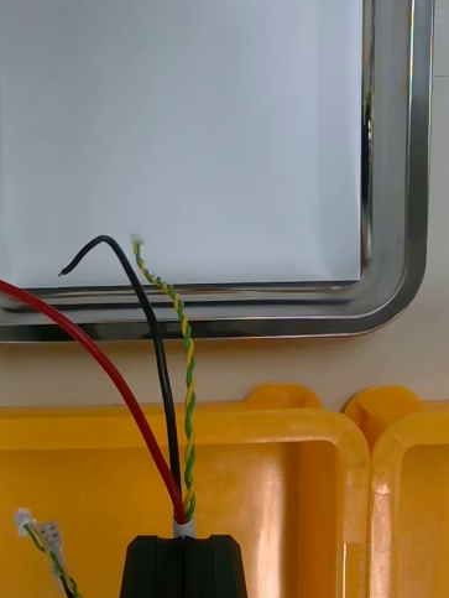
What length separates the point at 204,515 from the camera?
0.985 ft

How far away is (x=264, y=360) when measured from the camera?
29.2 centimetres

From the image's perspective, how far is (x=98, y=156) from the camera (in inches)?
10.63

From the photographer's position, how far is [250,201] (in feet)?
0.914

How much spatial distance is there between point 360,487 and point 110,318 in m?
0.149

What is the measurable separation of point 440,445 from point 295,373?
0.101m

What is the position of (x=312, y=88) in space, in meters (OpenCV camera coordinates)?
(0.048, -0.115, 0.274)

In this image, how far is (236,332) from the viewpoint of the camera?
0.257m

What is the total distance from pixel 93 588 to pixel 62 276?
0.659 feet

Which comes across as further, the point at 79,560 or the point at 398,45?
the point at 79,560

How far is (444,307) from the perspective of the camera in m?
0.296

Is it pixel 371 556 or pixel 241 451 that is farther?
pixel 241 451

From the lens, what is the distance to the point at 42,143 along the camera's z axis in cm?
26.7

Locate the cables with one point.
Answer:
(168, 394)

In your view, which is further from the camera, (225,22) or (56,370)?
(56,370)

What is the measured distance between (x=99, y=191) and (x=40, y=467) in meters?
0.171

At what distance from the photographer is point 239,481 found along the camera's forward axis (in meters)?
0.299

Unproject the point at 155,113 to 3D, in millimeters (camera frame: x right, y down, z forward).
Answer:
(-38, -102, 269)
